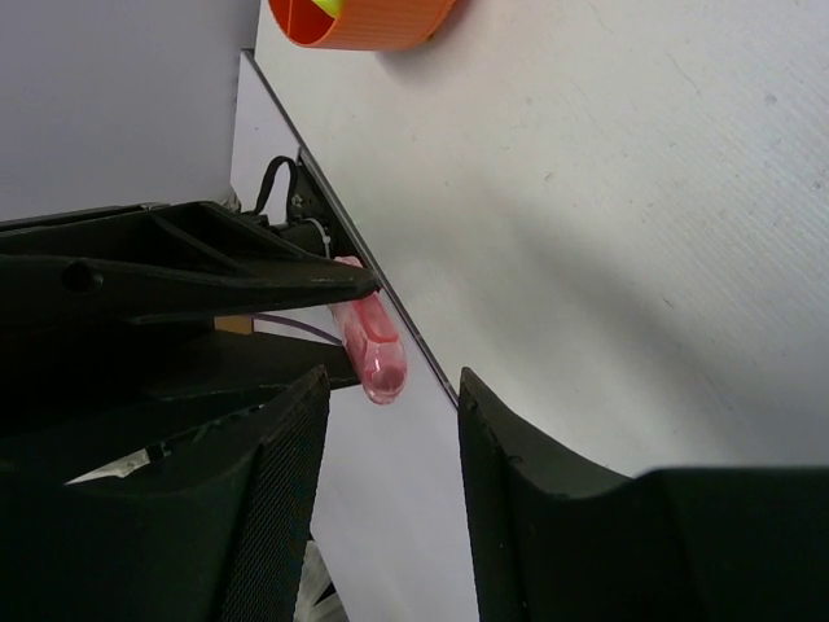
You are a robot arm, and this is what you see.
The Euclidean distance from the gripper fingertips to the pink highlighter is 0.5 inches.
